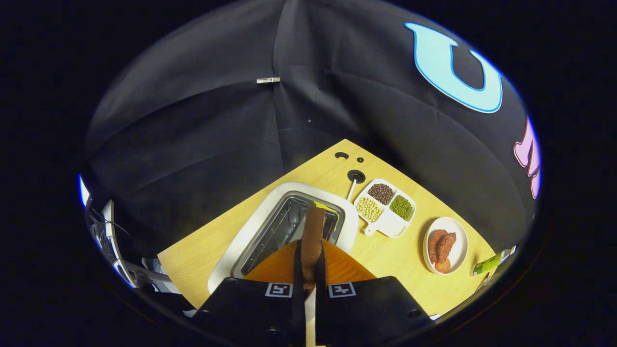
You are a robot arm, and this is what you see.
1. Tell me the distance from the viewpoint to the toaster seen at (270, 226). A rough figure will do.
It's 17 centimeters away.
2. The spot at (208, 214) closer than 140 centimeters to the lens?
Yes.
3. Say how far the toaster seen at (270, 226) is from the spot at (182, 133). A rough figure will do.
My estimate is 56 centimeters.
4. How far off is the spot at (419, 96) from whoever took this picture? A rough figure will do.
Roughly 31 centimeters from the viewpoint.
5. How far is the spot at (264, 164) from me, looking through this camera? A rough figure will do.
I'd say 78 centimeters.
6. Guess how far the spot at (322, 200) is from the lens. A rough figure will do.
Approximately 20 centimeters.
